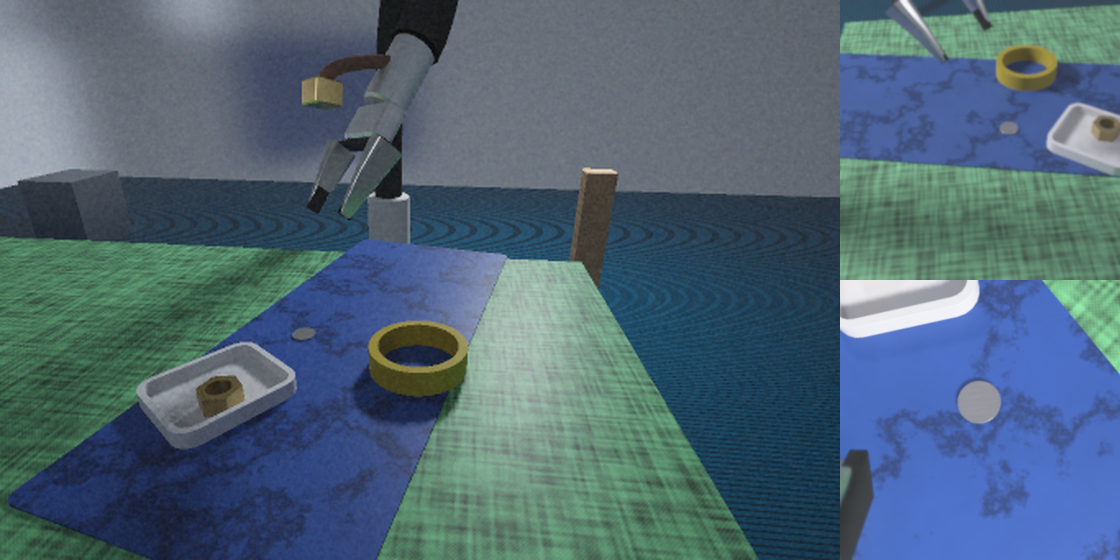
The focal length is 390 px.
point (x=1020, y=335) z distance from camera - 0.236 m
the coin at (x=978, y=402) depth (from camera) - 0.229 m
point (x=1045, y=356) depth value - 0.232 m
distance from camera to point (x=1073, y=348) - 0.231 m
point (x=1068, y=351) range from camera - 0.231 m
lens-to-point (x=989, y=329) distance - 0.239 m
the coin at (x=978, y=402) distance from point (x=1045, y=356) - 0.048 m
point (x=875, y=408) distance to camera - 0.238 m
